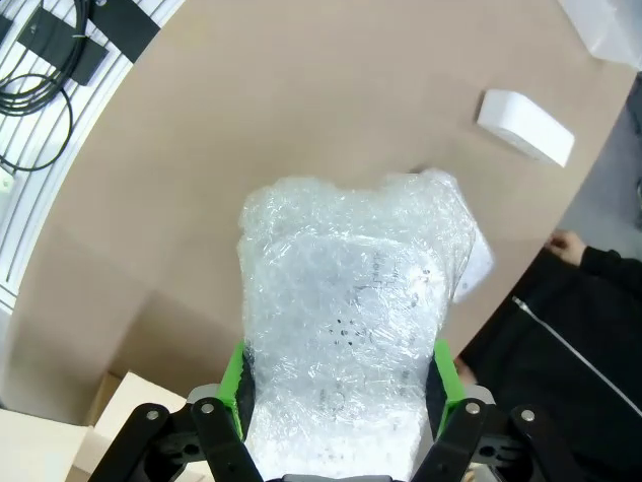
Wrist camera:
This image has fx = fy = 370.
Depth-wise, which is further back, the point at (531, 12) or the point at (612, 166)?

the point at (612, 166)

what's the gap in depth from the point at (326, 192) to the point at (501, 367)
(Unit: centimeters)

45.3 cm

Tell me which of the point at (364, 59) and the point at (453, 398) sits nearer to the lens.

the point at (453, 398)

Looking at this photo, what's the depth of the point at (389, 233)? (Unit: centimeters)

12.7 cm

